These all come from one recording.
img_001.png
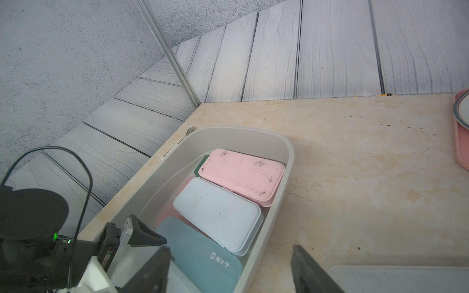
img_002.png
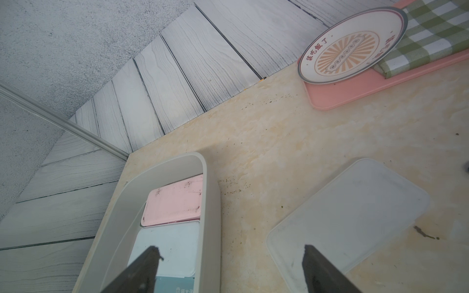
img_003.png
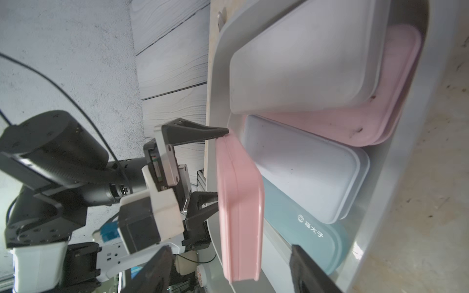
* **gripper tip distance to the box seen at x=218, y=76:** 314 millimetres
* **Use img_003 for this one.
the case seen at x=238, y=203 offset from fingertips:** right by 4 millimetres, up by 10 millimetres, forward by 24 millimetres
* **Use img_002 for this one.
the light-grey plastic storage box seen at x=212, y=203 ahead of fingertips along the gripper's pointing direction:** 175 millimetres
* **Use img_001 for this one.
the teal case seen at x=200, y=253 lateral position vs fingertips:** left by 56 millimetres
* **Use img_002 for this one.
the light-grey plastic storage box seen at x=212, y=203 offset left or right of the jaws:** left by 38 millimetres
